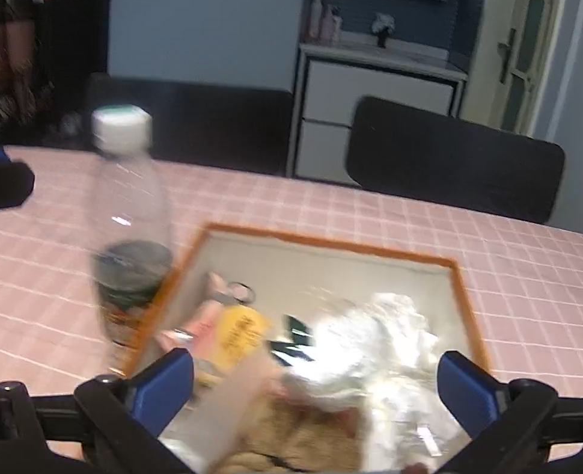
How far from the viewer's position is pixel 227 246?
1.209ft

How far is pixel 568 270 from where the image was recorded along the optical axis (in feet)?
1.87

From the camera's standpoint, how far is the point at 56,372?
337 millimetres

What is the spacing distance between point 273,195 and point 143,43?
1598mm

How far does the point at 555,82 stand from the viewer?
998 mm

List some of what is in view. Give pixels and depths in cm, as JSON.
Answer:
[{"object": "orange-rimmed tray", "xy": [438, 290], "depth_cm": 35.8}]

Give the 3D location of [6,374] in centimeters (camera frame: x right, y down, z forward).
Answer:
(-25.0, 11.6, 32.2)

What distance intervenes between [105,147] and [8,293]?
0.28m

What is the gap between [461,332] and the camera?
0.989ft

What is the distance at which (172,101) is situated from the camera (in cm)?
75.8

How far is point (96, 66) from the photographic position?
10.044ft

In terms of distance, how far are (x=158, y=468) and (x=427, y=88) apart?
6.696ft

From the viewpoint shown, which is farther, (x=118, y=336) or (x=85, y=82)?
(x=85, y=82)

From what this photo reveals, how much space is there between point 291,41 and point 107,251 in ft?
5.72

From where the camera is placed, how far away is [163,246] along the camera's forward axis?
0.900ft

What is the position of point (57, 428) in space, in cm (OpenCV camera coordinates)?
(-5.6, 4.4, 8.9)

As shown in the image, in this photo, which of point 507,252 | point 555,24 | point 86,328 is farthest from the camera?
point 555,24

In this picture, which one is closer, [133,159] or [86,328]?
[133,159]
